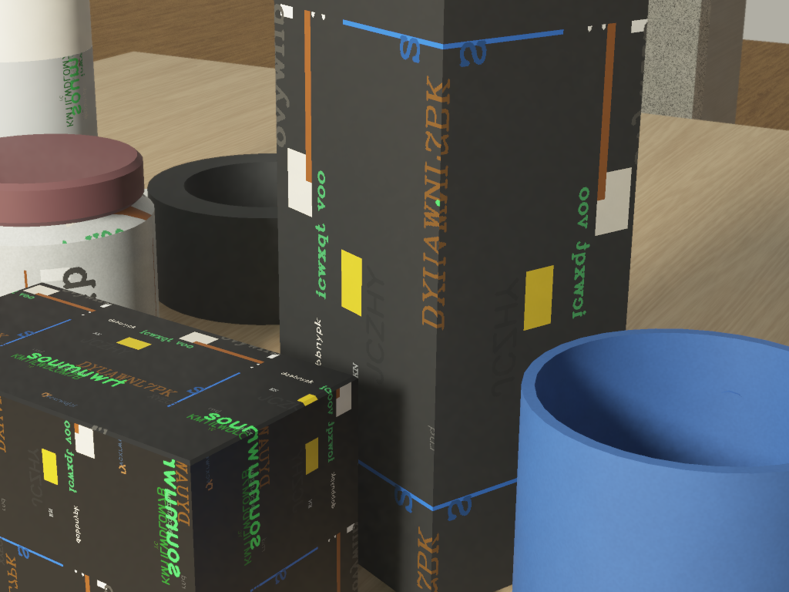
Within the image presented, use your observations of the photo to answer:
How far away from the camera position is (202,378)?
37.9cm

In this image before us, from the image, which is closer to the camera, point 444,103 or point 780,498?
point 780,498

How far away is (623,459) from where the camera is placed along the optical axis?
301mm

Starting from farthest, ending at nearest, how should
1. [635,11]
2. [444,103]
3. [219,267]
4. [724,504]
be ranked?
[219,267] > [635,11] > [444,103] > [724,504]

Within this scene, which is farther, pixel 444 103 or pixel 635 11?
pixel 635 11

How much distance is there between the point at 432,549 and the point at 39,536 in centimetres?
10.7

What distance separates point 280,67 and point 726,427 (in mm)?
162

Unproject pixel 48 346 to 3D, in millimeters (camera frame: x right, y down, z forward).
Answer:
(-94, 14, 398)

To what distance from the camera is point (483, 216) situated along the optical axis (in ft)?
1.259

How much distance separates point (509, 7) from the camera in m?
0.369

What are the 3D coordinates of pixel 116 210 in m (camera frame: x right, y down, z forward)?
(-0.095, -0.029, 0.503)

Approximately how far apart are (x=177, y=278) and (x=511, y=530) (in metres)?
0.260

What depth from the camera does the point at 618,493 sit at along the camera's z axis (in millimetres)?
304

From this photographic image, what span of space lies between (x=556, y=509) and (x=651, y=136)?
672 millimetres

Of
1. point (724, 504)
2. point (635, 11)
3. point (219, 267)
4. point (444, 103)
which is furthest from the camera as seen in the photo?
point (219, 267)

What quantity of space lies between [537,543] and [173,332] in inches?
5.20

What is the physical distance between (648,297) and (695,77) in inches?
69.19

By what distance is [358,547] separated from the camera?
0.440 meters

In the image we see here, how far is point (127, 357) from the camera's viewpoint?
1.285ft

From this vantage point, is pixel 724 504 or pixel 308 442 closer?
pixel 724 504

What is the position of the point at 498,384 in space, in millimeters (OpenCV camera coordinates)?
(29, 24, 405)

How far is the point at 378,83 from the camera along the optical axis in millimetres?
385

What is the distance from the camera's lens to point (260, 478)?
0.357 meters
